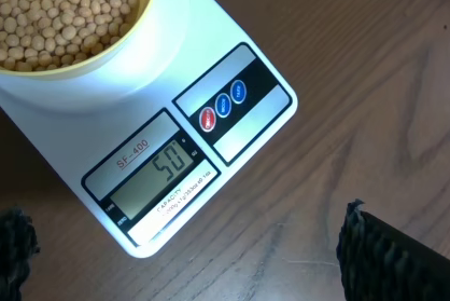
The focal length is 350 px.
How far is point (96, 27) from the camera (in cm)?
19.4
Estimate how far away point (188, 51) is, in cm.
23.4
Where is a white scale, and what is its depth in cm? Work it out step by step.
Position in the image: (145, 139)
Endpoints: (54, 168), (227, 15)
Span in the image = sqrt((227 - 54)^2 + (168 - 15)^2) = 231 px
Actual span ≈ 15.0 cm
Distance from the camera = focal length * actual span / span in the image = 350 * 15.0 / 231 = 22.7 cm
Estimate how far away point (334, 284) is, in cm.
23.2
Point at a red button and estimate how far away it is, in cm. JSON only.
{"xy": [207, 115], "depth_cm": 22.8}
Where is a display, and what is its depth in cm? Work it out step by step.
Position in the image: (169, 164)
Endpoints: (120, 207), (184, 150)
Span in the image = sqrt((184 - 120)^2 + (207 - 150)^2) = 86 px
Actual span ≈ 5.1 cm
Distance from the camera = focal length * actual span / span in the image = 350 * 5.1 / 86 = 20.8 cm
